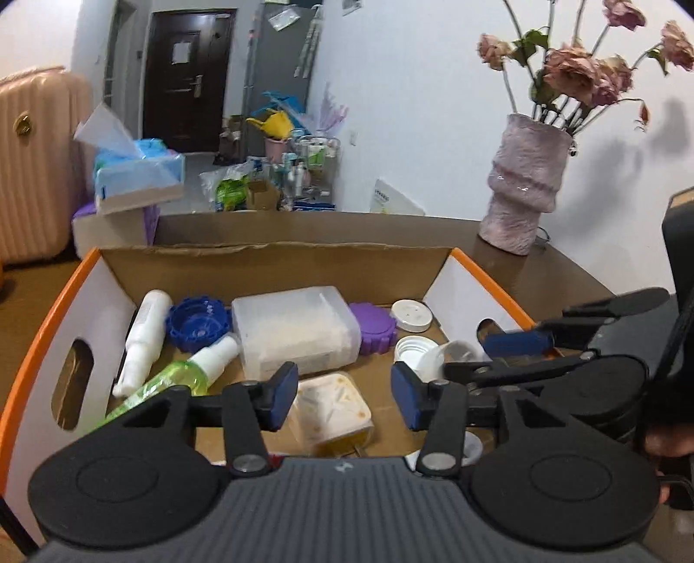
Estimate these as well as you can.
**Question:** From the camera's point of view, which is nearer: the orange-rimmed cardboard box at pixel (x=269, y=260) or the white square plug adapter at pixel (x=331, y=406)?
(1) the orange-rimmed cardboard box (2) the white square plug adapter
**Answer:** (2)

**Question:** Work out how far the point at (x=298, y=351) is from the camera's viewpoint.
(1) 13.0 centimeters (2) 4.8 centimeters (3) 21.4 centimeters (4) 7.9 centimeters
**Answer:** (3)

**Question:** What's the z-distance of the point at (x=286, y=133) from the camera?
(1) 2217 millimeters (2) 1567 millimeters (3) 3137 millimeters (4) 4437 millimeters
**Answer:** (1)

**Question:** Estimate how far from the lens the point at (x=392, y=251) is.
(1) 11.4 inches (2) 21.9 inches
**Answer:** (1)

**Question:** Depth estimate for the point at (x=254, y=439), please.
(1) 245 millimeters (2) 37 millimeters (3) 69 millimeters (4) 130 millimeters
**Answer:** (3)

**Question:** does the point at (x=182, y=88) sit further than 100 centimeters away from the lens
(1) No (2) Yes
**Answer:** (2)

